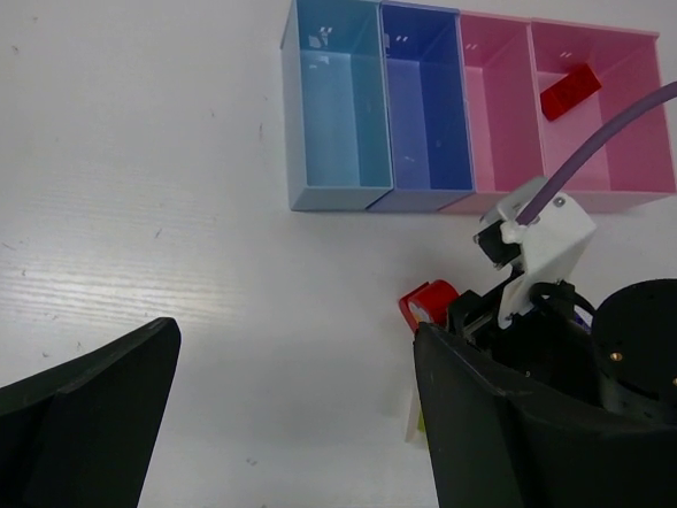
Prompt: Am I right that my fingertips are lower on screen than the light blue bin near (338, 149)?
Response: Yes

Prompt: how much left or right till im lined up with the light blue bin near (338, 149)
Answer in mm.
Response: Right: 32 mm

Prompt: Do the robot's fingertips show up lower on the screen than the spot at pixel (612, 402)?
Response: No

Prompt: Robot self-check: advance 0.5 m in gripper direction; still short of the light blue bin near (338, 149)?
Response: No

